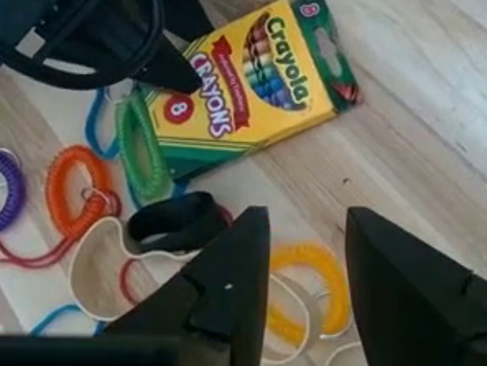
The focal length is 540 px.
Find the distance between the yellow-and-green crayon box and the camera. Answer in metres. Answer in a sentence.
It's 0.287 meters away.

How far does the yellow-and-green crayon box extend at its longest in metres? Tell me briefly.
Estimated 0.109 meters.

